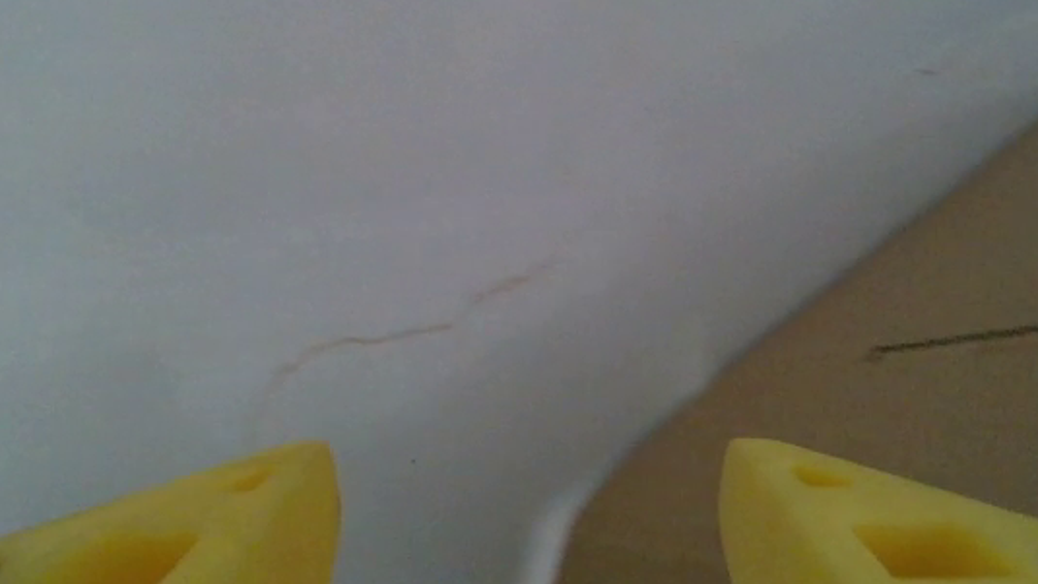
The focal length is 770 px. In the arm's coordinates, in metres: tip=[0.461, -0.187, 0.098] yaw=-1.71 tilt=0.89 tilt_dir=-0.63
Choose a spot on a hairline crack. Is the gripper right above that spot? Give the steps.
Hairline crack: pixel (371, 340)
Going straight down, the gripper lands at: (343, 465)
Gap right in the picture: about 0.005 m
Gap up in the picture: about 0.026 m
Picture right, in the arm's axes = (cos(yaw), sin(yaw)) = (cos(-1.71), sin(-1.71)) = (-0.139, -0.990)
Picture up, in the arm's axes = (-sin(yaw), cos(yaw)) = (0.990, -0.139)
Move = gap right * picture right + gap up * picture up = 0.005 * (-0.139, -0.990) + 0.026 * (0.990, -0.139) = (0.025, -0.009) m
Goal = tip + move = (0.461, -0.187) + (0.025, -0.009) = (0.486, -0.196) m
Distance to move = sqrt(0.025^2 + (-0.009)^2) = 0.027 m
Lined up (within 0.02 m)? 0.027 >= 0.02, so no
